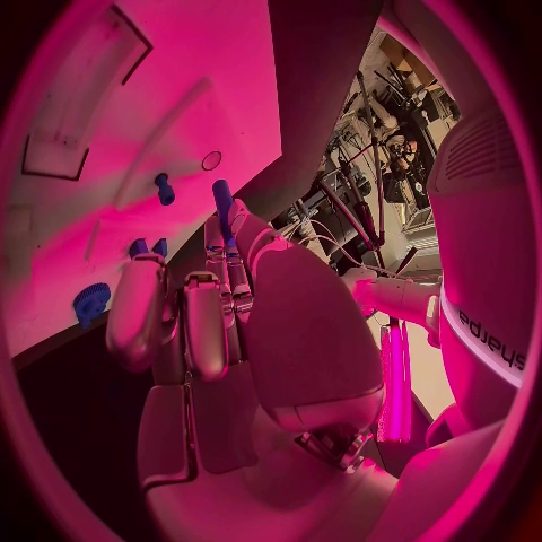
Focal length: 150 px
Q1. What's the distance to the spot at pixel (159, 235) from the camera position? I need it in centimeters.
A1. 16.9 cm

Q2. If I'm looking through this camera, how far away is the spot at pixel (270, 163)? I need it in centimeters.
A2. 22.7 cm

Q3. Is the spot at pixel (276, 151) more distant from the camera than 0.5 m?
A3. No

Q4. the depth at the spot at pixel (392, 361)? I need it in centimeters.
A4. 44.3 cm

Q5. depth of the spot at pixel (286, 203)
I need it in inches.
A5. 21.2 in

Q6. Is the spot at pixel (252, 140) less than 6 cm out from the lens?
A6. No

